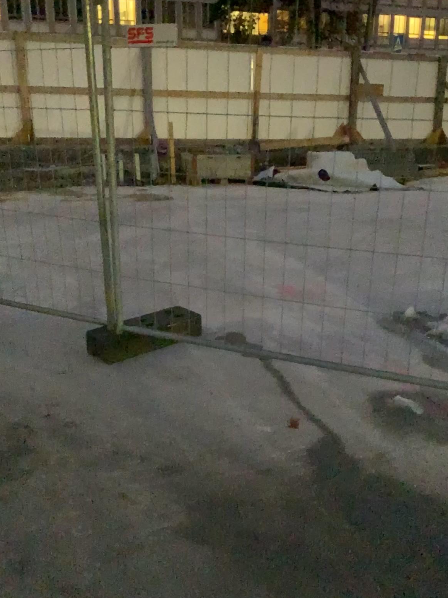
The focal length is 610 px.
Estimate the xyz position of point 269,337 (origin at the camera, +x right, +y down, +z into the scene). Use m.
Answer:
(0.25, 0.21, 3.36)

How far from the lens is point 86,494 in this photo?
231cm

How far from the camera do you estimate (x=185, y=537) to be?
6.85ft

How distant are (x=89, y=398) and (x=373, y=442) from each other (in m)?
1.37

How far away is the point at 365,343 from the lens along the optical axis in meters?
3.49

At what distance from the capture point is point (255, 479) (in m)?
2.40

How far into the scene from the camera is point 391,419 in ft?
9.36

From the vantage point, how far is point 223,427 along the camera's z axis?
2.77 metres

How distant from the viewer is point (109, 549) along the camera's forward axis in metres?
2.03

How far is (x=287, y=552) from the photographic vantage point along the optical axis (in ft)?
6.61

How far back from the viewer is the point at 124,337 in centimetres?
359

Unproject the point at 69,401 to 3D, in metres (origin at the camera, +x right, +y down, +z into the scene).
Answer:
(-0.75, 0.50, 2.99)

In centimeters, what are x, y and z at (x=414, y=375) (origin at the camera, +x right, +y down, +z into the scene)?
(97, 39, 310)

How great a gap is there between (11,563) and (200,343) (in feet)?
6.04

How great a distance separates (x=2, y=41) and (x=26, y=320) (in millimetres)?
1680

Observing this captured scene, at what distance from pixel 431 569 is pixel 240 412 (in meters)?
1.17

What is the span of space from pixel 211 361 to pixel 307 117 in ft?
4.68

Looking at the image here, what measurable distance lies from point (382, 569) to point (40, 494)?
125 cm
